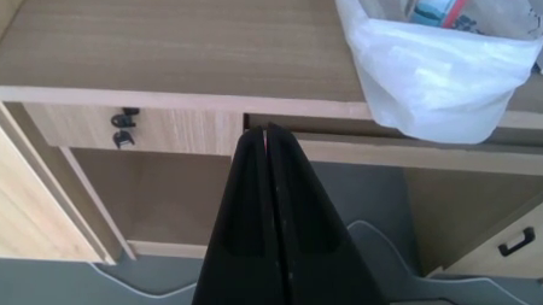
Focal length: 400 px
1. Has the point at <62, 285> got more than 400 mm of space between it and the camera?
Options: No | Yes
Yes
2. Depth to the point at <428, 56>, please.
Options: 404 mm | 57 mm | 210 mm | 109 mm
404 mm
3. Camera distance of the point at <64, 147>?
Options: 600 mm | 1032 mm
600 mm
4. Let me check the distance from the point at <64, 147> to the point at <428, 56>.
Options: 521 mm | 287 mm
521 mm
5. Find which of the point at <424, 136> and the point at <246, 31> lies farther from the camera.
Options: the point at <246, 31> | the point at <424, 136>
the point at <246, 31>
6. What depth would a depth sensor at the camera report for the point at <152, 91>?
Options: 455 mm | 689 mm
455 mm
7. What's the camera depth reading for the point at <454, 200>?
Options: 462 mm | 967 mm | 2023 mm | 4231 mm
967 mm
